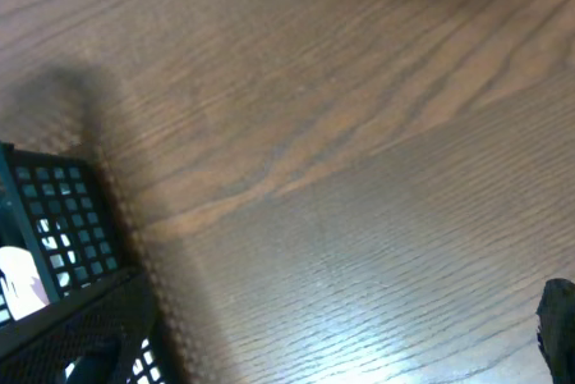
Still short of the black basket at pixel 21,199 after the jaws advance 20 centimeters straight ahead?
No.
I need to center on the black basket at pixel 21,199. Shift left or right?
left
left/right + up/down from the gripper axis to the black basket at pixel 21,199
19.5 centimeters left; 5.7 centimeters down.
